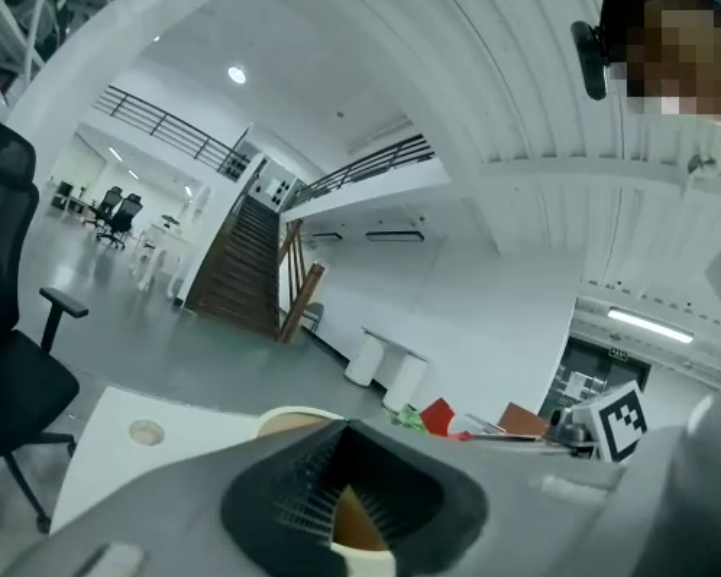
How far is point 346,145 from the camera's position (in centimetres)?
526.0

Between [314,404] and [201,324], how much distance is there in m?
1.48

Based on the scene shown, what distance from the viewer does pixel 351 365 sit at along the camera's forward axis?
9.006 feet

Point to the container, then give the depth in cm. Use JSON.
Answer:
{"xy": [290, 418], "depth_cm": 19.5}

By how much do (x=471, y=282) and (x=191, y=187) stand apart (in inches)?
223.47

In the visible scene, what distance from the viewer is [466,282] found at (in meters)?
2.73

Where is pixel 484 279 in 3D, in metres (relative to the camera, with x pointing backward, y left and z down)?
(-2.599, -1.559, -0.132)

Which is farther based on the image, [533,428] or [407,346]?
[407,346]

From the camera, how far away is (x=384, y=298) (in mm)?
3437

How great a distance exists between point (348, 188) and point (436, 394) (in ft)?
10.41

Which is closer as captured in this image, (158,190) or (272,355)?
(272,355)

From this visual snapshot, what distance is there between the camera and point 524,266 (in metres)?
2.34

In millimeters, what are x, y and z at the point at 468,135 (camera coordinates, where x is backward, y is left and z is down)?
(-1544, -888, -1266)

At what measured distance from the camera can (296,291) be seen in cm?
329.7

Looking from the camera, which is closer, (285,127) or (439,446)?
(439,446)

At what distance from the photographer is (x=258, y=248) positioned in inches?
151.13

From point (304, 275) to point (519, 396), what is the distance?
311.5 cm

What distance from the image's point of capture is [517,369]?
195.6 cm
